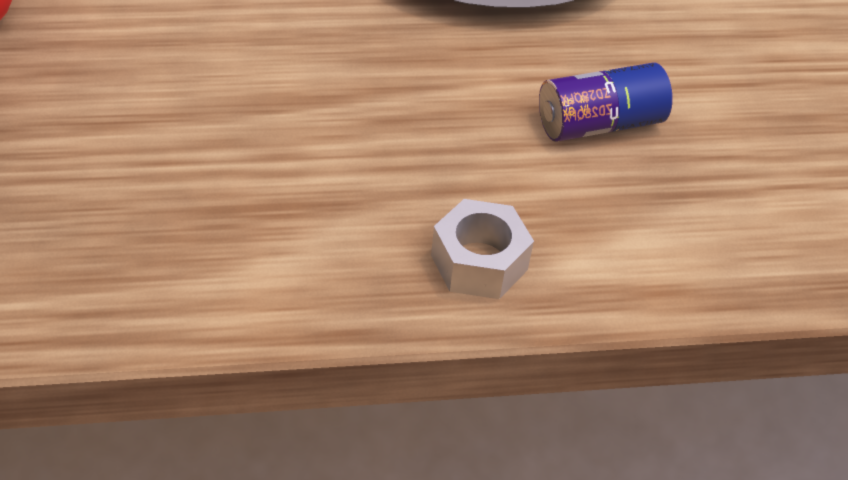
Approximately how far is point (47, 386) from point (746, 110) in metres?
0.312

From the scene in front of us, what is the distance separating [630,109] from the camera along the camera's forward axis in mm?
435

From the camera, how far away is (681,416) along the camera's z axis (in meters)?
1.083

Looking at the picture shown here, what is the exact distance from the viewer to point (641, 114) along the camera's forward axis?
1.438 ft

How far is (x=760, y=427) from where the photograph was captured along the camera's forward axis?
108.1cm

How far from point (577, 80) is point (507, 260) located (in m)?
0.097

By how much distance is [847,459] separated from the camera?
3.484 ft

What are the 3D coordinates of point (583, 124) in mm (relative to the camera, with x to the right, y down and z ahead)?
(65, -47, 432)

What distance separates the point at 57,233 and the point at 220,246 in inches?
2.41

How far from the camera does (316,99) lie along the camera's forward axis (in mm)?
454

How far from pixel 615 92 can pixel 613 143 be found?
25 millimetres

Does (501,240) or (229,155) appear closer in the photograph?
(501,240)

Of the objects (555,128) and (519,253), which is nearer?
(519,253)

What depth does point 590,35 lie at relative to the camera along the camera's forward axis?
49.6 centimetres

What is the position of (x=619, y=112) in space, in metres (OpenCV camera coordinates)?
(0.081, -0.053, 0.434)

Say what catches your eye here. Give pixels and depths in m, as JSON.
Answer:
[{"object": "battery", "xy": [605, 101], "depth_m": 0.431}]

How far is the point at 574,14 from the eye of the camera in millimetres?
506

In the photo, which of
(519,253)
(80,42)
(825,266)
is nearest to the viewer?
(519,253)
